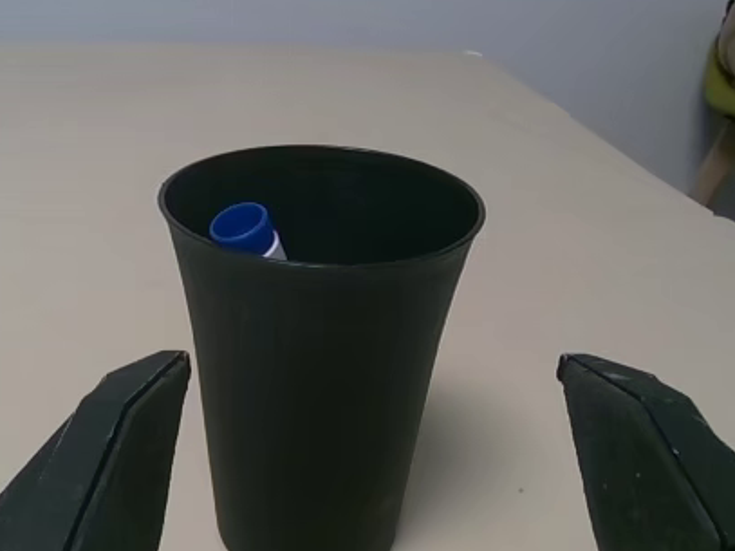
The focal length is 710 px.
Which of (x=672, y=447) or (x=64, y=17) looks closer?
(x=672, y=447)

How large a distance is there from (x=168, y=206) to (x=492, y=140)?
53.0cm

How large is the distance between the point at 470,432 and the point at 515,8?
131.6cm

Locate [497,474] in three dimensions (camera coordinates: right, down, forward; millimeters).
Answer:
(48, 75, 268)

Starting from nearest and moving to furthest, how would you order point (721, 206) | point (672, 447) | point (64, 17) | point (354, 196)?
point (672, 447)
point (354, 196)
point (64, 17)
point (721, 206)

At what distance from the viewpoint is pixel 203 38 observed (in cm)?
134.7

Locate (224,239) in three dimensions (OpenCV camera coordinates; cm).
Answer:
(-3.2, -0.8, 15.8)

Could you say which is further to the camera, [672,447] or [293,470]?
[293,470]

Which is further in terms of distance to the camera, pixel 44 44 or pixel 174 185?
pixel 44 44

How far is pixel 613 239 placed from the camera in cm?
48.3

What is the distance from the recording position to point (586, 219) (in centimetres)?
51.0

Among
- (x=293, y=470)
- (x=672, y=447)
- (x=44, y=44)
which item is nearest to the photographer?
(x=672, y=447)

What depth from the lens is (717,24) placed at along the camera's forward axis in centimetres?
155.2

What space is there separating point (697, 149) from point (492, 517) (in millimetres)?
1711

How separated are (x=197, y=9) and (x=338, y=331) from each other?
1.295m

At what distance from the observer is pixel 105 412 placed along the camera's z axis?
0.322 feet

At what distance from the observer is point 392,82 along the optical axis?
0.863 m

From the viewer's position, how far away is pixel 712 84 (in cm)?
151.8

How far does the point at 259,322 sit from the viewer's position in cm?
16.1

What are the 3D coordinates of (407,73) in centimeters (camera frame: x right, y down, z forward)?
(4.8, -25.1, 91.4)

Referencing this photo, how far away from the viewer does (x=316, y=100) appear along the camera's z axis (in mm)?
763

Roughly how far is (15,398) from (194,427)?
7.7 cm

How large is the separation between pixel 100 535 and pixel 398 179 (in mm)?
155
